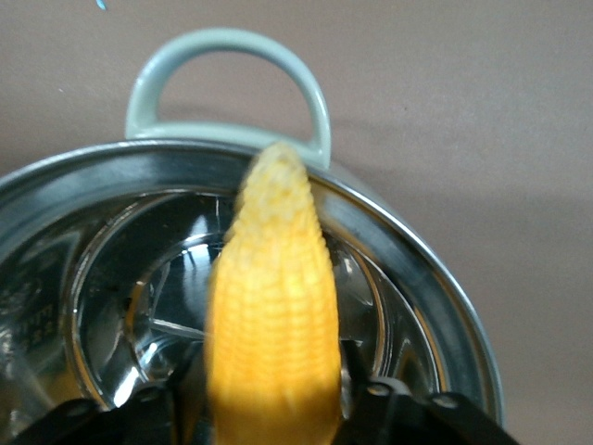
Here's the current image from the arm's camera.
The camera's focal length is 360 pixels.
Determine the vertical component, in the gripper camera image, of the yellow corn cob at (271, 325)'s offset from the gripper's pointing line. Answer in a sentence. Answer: Go 1.2 inches up.
